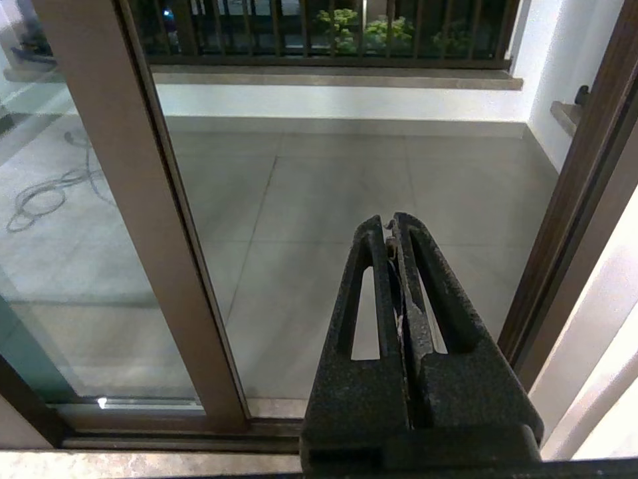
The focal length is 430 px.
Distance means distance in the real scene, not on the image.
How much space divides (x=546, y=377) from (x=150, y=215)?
33.81 inches

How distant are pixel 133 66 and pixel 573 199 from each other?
622mm

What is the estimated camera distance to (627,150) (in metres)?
0.498

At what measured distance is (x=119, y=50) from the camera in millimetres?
463

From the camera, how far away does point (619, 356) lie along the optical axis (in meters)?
0.662

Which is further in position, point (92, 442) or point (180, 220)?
point (92, 442)

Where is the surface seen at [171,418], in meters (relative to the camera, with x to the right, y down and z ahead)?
(-0.350, 0.426, 1.036)

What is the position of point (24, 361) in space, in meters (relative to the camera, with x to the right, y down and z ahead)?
(-0.615, 0.256, 0.934)

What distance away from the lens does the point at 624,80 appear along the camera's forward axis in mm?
479

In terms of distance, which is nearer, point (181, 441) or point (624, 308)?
point (624, 308)

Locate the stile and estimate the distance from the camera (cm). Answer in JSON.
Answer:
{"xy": [121, 199], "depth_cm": 60.1}

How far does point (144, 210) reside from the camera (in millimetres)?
616

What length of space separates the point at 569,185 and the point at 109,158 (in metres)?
0.648

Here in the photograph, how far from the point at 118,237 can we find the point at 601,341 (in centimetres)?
81.1

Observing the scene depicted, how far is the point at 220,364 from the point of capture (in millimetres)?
880

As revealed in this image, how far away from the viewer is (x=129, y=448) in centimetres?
103.9

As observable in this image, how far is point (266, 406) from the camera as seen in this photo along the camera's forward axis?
3.459ft

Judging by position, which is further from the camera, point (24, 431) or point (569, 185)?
point (24, 431)
